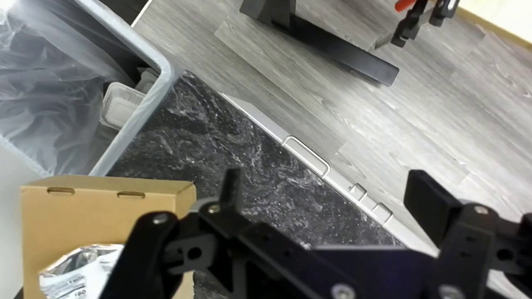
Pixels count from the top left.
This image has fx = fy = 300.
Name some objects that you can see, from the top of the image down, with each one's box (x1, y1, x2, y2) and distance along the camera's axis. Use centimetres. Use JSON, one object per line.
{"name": "clear plastic bag", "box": [0, 0, 133, 176], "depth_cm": 79.6}
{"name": "black metal table leg", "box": [240, 0, 399, 86], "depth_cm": 115.6}
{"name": "clear plastic container", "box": [135, 69, 157, 93], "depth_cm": 107.7}
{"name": "clear plastic container", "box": [100, 82, 145, 130], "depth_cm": 98.8}
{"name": "brown cardboard box", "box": [21, 176, 196, 299], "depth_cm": 41.1}
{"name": "silver foil packet", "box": [39, 244, 123, 299], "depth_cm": 38.5}

